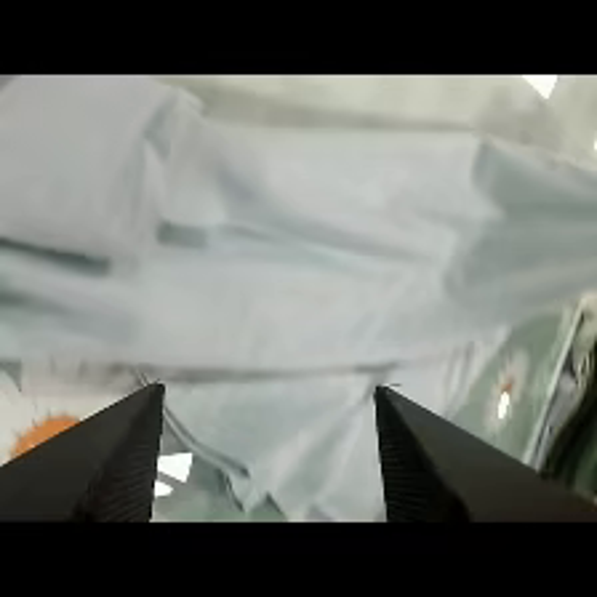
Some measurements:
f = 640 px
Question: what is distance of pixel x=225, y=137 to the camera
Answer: The camera is 31.2 cm from pixel x=225, y=137.

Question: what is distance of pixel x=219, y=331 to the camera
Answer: The camera is 35.3 cm from pixel x=219, y=331.

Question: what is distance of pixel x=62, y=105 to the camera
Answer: The camera is 24.6 cm from pixel x=62, y=105.

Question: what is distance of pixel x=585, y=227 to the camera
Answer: The camera is 78.7 cm from pixel x=585, y=227.

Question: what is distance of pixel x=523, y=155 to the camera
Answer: The camera is 58.0 cm from pixel x=523, y=155.

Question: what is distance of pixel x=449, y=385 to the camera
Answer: The camera is 62.2 cm from pixel x=449, y=385.

